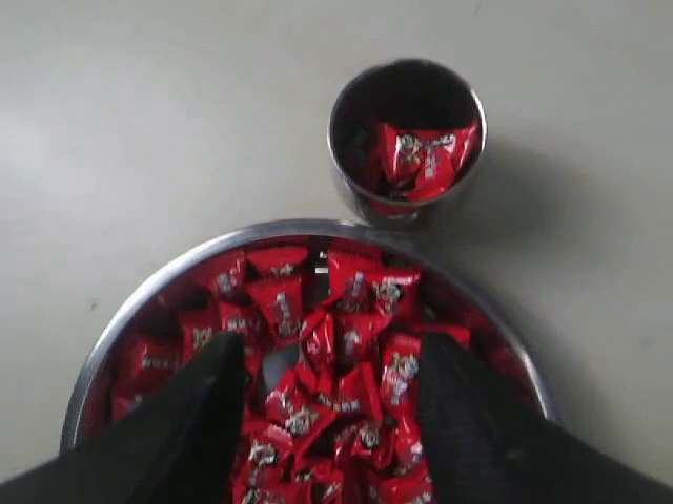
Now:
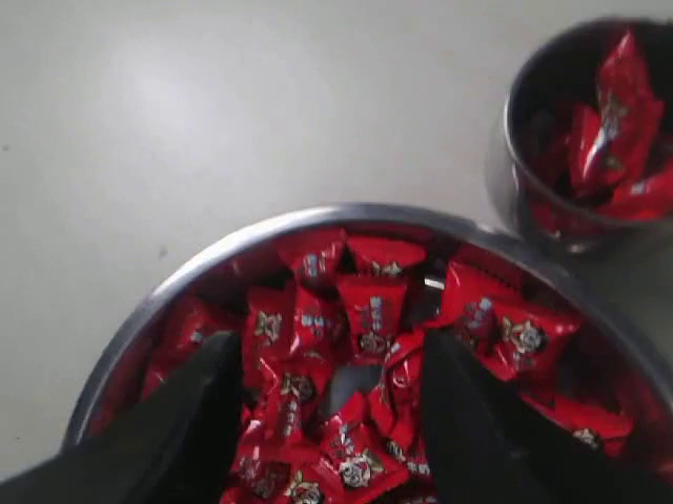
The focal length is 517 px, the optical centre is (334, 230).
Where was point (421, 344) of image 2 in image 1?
[322, 318]
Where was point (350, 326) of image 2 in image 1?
[267, 320]
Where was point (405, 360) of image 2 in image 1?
[313, 332]
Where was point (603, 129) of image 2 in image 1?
[398, 137]
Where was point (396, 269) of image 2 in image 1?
[289, 268]
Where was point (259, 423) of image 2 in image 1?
hidden
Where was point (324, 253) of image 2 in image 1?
[232, 271]
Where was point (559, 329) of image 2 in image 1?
[410, 280]
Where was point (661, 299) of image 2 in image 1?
[477, 239]
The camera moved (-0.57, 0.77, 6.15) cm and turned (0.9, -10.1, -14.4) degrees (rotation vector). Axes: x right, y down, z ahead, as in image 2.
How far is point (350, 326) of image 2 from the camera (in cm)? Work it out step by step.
Match in image 1: (267, 320)
Lens distortion: small
With the camera's turn undone = (267, 320) rotated by (-0.9, 10.1, 14.4) degrees = (336, 319)
Disparity in x = 336 - 350 = -14 px
Pixels from centre = 336 - 334 = 2 px
Depth = (focal length * move right - pixels from centre * move ahead) / disparity = (517 * (-0.57) - 2 * 6.15) / (-14) = (-294.69 - 12.3) / (-14) = -306.99 / (-14) = 21.9 cm
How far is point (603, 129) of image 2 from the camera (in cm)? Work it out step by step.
Match in image 1: (398, 137)
Lens distortion: small
With the camera's turn undone = (398, 137) rotated by (-0.9, 10.1, 14.4) degrees = (514, 173)
Disparity in x = 514 - 603 = -89 px
Pixels from centre = 514 - 334 = 180 px
Depth = (focal length * move right - pixels from centre * move ahead) / disparity = (517 * (-0.57) - 180 * 6.15) / (-89) = (-294.69 - 1107) / (-89) = -1401.69 / (-89) = 15.7 cm
